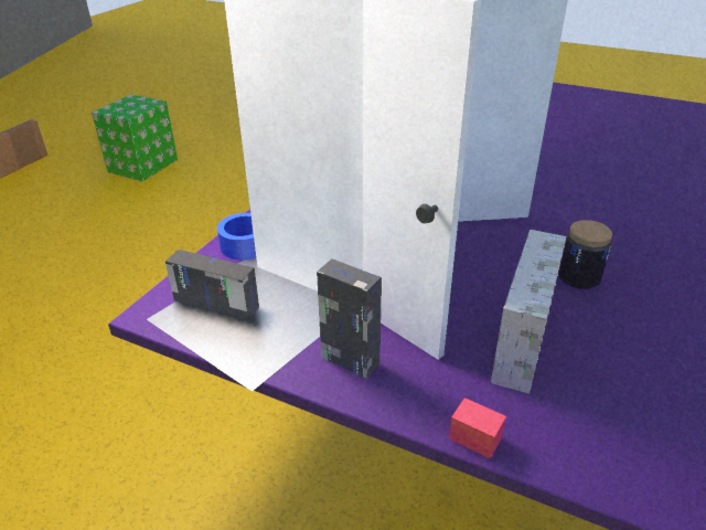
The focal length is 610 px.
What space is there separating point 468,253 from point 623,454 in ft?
1.65

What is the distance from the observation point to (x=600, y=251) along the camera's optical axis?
1.07 metres

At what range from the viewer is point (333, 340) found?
3.105ft

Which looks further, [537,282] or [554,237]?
[554,237]

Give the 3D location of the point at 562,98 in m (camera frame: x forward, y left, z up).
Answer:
(1.906, -0.652, 0.517)

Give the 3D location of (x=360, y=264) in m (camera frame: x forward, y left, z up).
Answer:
(1.031, -0.012, 0.001)

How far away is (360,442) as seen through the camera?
174.6cm

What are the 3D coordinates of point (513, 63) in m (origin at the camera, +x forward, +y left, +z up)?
(1.126, -0.295, 0.371)

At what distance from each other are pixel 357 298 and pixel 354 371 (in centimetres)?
14.9

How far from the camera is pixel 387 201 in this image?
0.90 m

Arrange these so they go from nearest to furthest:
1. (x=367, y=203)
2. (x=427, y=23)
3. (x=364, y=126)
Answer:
(x=427, y=23) → (x=364, y=126) → (x=367, y=203)

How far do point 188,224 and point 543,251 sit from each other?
2034 mm

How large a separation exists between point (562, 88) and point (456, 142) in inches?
54.95

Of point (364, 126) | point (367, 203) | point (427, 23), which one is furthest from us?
point (367, 203)

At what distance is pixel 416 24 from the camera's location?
0.73 m

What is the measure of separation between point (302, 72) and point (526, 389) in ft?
1.89

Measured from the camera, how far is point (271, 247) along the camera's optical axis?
1.14m

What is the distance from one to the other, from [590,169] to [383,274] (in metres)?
0.80

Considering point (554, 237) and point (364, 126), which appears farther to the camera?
point (554, 237)

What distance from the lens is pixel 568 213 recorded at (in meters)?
1.34

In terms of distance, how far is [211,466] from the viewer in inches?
66.30

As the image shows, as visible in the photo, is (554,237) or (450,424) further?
(554,237)

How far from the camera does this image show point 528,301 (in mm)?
862
